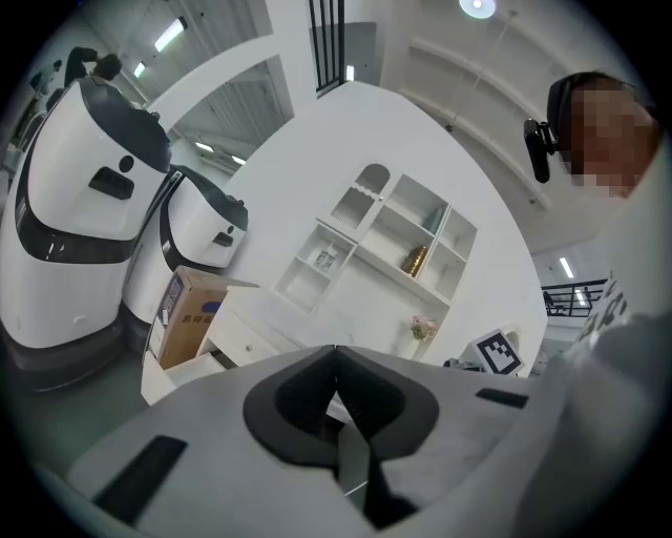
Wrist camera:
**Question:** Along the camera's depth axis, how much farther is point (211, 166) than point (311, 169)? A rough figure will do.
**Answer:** Roughly 254 centimeters

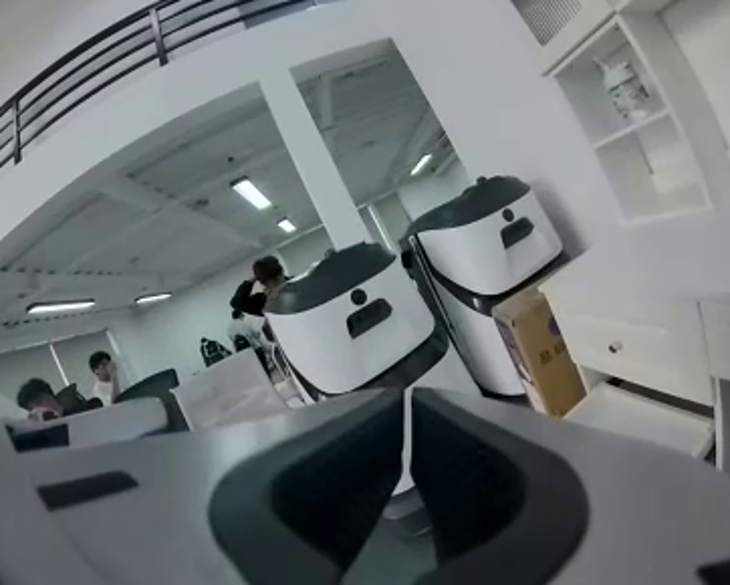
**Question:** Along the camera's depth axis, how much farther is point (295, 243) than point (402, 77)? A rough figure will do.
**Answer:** Roughly 304 centimeters

